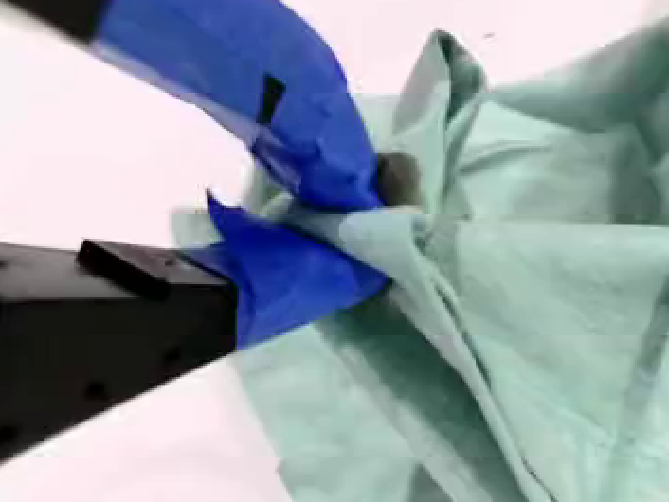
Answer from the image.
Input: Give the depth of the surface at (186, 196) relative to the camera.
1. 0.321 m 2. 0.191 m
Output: 1
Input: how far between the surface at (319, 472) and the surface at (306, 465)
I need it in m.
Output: 0.005 m.
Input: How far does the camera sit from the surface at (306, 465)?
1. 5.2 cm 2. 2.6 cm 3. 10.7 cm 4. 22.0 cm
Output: 4
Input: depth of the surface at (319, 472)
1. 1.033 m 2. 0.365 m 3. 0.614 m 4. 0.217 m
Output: 4
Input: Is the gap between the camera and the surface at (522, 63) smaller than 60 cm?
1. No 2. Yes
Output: 2
